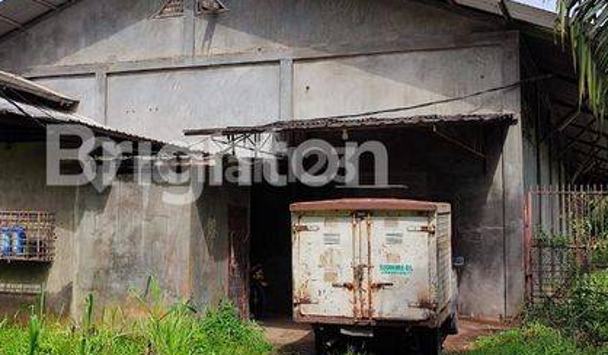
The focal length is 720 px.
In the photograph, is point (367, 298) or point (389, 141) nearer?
point (367, 298)

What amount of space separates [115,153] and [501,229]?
22.6 feet

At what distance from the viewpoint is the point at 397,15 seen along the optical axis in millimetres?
13728

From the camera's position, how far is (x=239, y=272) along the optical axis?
11.9 metres

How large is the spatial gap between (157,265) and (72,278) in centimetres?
141

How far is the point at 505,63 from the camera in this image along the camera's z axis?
1304 cm

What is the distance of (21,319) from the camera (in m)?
10.1

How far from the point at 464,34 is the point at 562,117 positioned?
6157 mm

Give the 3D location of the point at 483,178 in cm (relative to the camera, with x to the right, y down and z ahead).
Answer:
(316, 1, 1326)

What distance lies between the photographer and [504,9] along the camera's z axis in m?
12.3

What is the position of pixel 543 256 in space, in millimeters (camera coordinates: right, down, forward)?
(3936, 1311, 12543)

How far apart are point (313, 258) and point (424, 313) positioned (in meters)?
1.49

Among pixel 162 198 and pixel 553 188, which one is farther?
pixel 553 188

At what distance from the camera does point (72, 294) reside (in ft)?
32.8

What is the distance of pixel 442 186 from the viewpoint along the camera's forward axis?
44.5 ft

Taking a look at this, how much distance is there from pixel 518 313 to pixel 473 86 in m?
4.01

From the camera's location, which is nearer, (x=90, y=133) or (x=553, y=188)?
(x=90, y=133)

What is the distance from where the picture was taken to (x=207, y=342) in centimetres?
912

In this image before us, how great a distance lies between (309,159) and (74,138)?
5583mm

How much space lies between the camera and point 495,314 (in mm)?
13010

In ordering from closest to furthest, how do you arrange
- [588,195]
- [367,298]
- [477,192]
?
[367,298] < [588,195] < [477,192]

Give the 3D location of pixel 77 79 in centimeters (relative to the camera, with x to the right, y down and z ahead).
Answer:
(-497, -216, 1532)

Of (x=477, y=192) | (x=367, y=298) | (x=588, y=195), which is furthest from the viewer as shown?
(x=477, y=192)
